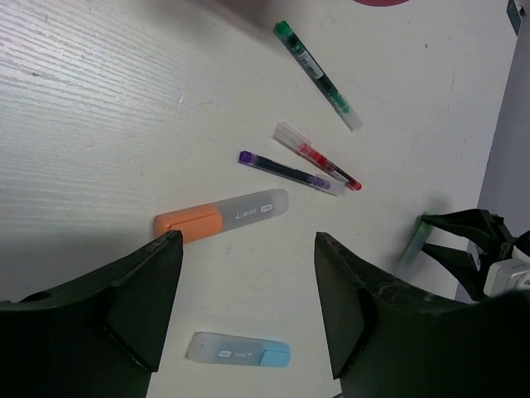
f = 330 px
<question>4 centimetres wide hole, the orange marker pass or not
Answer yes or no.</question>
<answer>yes</answer>
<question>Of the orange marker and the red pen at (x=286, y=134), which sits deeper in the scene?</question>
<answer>red pen</answer>
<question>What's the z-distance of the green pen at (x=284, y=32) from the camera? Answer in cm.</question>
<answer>25.7</answer>
